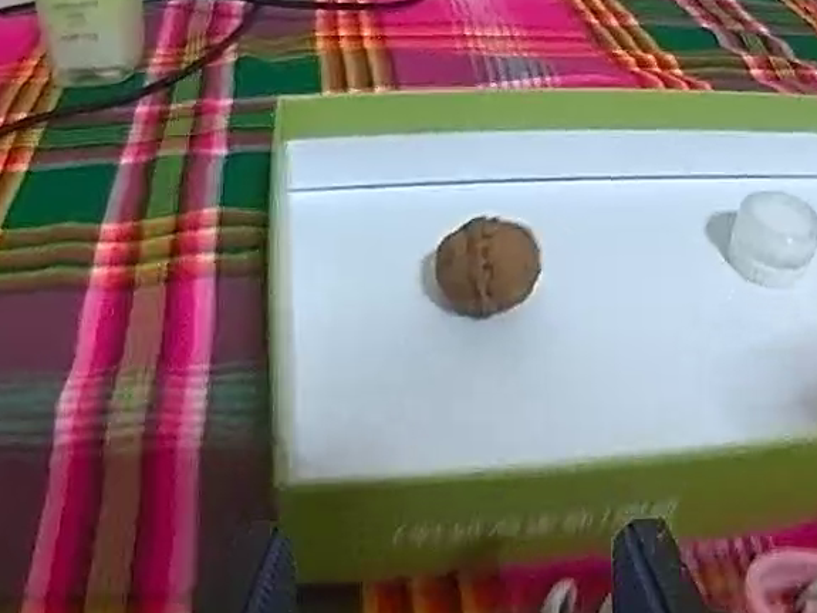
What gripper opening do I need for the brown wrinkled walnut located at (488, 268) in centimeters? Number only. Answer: 2.8
